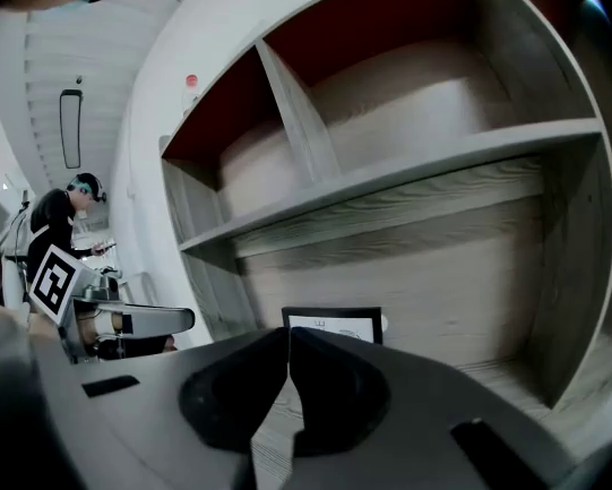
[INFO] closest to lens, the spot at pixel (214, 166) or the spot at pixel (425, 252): The spot at pixel (425, 252)
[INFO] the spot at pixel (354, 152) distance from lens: 239 mm
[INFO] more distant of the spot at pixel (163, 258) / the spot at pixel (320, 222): The spot at pixel (163, 258)
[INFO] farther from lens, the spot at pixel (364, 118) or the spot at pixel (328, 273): The spot at pixel (328, 273)
